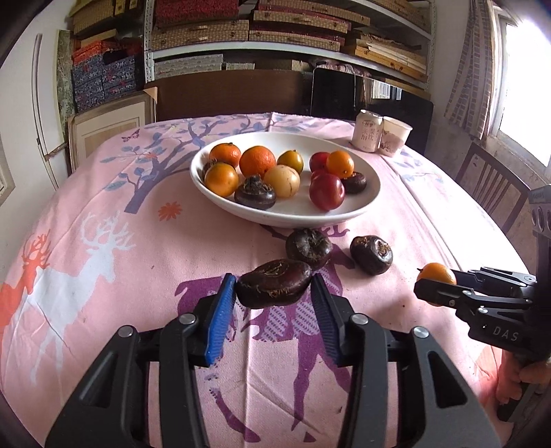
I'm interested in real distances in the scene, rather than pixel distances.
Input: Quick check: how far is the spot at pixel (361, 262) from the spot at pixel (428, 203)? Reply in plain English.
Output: Roughly 22.3 cm in a straight line.
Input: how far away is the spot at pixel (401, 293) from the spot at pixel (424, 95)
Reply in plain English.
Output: 167.6 cm
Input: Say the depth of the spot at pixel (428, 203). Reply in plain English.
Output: Maybe 28.9 cm.
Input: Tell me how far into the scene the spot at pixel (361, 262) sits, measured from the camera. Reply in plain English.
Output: 18.4 cm, roughly.
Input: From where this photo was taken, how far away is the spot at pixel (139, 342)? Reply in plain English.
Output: Roughly 6.3 cm from the viewpoint.
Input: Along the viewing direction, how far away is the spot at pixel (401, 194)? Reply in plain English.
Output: 30.2 cm from the camera.
